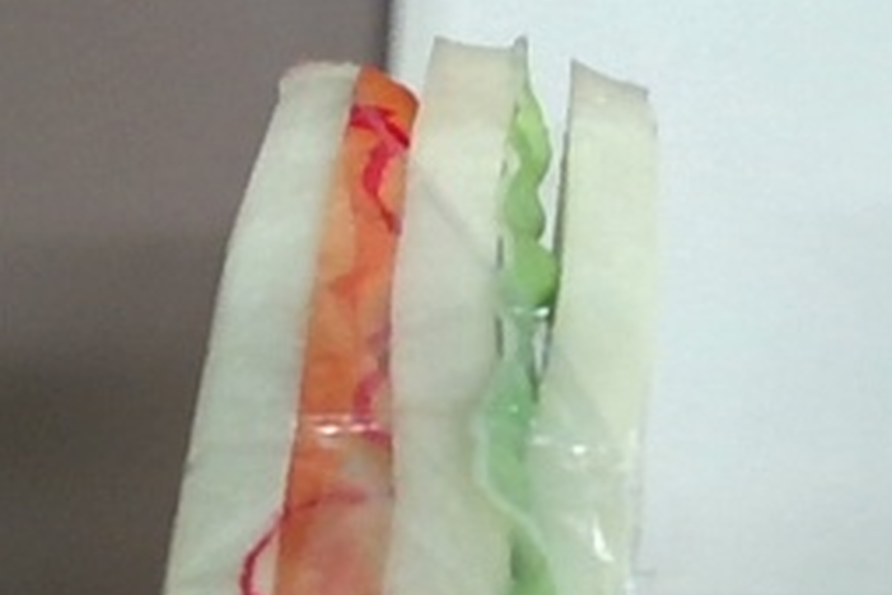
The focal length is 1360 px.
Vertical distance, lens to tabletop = 0.38 m
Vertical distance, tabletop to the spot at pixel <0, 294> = 0.00 m
